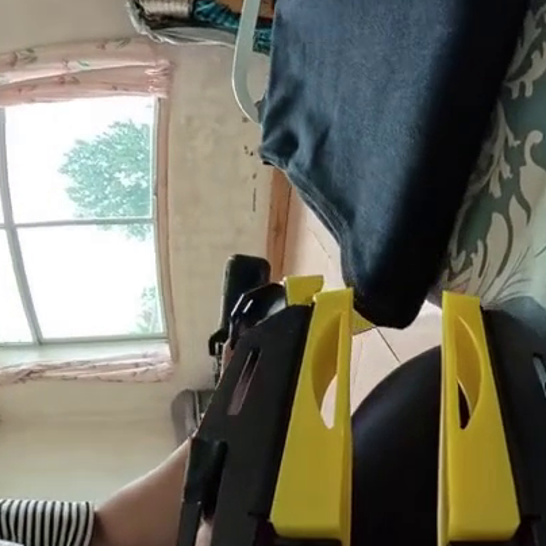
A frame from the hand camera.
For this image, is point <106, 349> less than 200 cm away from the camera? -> nope
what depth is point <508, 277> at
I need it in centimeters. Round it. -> roughly 17 cm
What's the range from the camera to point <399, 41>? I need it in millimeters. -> roughly 221 mm
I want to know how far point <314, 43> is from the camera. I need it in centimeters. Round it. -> roughly 37 cm
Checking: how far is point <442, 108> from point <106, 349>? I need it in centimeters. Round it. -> roughly 424 cm
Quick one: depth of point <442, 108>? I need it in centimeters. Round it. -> roughly 19 cm
